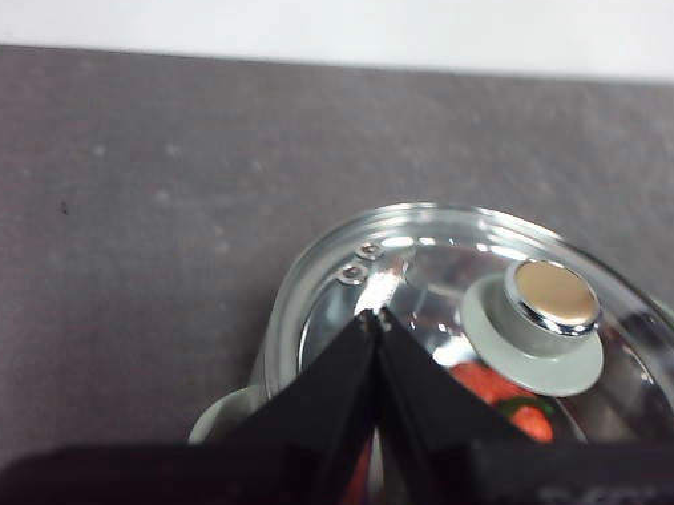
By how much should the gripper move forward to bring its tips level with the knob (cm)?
11.1
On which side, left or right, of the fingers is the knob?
right
